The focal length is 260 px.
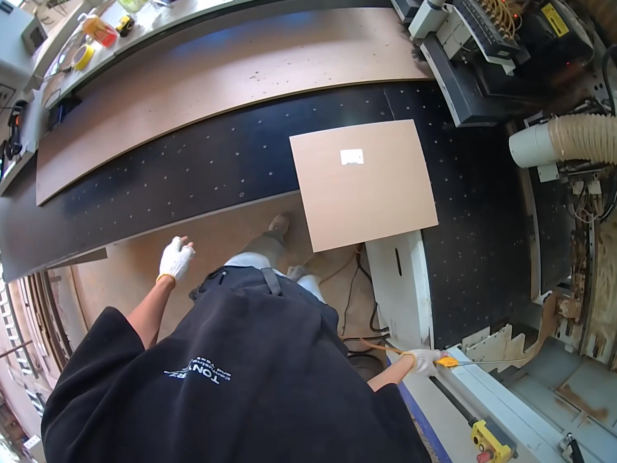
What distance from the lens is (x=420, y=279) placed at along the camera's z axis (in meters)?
0.709

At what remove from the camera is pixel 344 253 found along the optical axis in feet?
5.019

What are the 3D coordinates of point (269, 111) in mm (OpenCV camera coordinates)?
(-111, -344, 672)

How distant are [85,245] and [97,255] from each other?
0.790m

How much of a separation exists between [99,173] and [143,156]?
0.708ft

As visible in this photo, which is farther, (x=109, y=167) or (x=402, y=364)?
(x=109, y=167)

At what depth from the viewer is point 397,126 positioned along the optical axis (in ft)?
2.144

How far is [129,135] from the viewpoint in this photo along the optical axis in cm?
64.8

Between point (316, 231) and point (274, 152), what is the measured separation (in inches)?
9.70

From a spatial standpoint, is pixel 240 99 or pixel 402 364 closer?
pixel 402 364

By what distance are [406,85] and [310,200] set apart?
485 mm

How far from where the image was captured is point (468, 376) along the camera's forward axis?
0.527 m

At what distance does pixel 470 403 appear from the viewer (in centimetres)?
45.3

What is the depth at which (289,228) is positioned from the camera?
57.60 inches

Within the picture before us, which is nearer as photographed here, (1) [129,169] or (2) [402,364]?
(2) [402,364]

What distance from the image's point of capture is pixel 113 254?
4.631ft

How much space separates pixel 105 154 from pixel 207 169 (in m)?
0.426

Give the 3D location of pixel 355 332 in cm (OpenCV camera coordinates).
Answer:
(29.2, 62.4, 148.7)

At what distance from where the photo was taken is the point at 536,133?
0.399 m

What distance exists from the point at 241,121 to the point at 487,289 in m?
0.947

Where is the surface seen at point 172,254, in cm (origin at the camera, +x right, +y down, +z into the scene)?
(-35.1, 5.8, 59.2)
